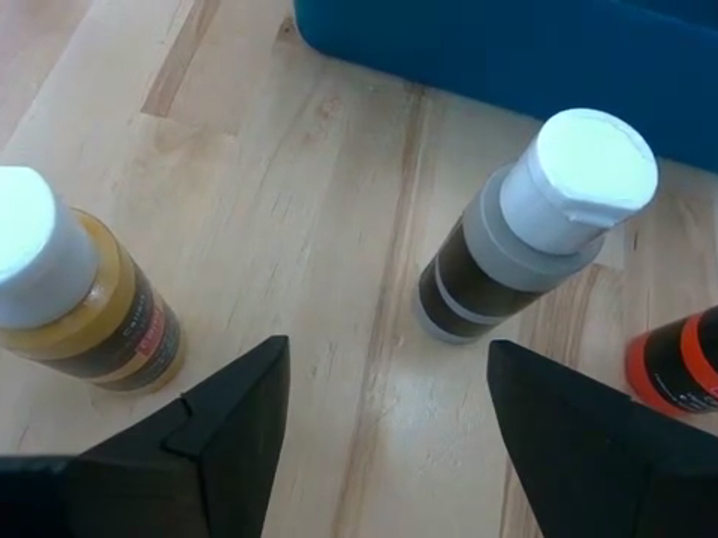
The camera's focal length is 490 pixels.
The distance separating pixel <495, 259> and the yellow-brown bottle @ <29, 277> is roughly 0.102m.
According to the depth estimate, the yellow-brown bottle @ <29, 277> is 0.081m from the camera.
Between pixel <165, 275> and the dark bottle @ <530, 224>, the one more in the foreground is the dark bottle @ <530, 224>.
